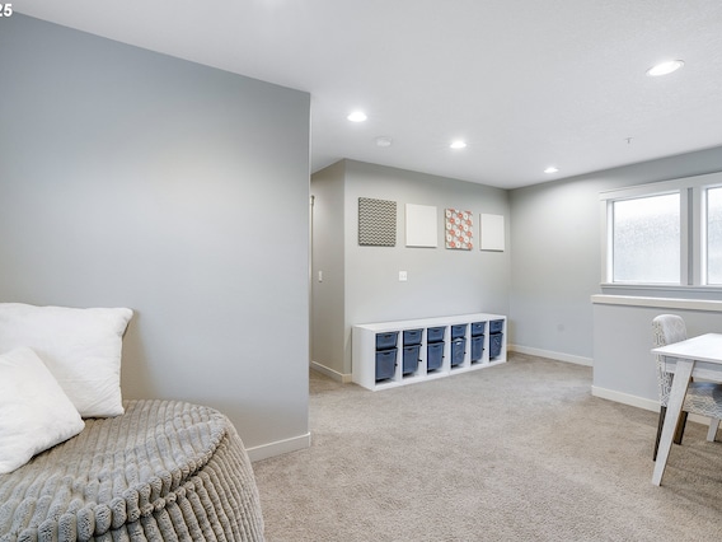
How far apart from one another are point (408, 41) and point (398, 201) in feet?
8.71

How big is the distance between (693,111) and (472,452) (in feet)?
10.3

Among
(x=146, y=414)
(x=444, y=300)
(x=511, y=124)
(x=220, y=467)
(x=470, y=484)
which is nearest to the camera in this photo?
(x=220, y=467)

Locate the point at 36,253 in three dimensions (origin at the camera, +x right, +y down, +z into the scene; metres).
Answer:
(-1.64, -0.09, 1.85)

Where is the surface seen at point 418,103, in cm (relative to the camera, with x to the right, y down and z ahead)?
(45, -129, 282)

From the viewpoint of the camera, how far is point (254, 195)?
7.99ft

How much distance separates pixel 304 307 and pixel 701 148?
14.5 ft

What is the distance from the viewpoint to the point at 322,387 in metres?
4.05

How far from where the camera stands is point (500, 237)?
18.7 ft

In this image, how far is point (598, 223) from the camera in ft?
15.4

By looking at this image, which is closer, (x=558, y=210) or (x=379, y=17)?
(x=379, y=17)

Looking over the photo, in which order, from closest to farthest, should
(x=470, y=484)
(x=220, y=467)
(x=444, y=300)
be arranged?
(x=220, y=467)
(x=470, y=484)
(x=444, y=300)

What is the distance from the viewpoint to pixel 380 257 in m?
4.51

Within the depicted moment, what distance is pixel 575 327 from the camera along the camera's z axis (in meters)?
4.94

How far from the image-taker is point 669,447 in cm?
212

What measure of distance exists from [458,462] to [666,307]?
239 cm

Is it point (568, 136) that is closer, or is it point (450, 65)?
point (450, 65)

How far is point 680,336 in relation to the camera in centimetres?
279

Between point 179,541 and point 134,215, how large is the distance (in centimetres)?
167

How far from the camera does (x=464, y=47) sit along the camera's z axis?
2079 millimetres

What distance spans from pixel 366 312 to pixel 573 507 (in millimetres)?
2768

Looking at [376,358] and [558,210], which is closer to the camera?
[376,358]

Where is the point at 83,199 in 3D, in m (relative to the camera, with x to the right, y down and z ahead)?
(-1.49, -0.39, 1.96)
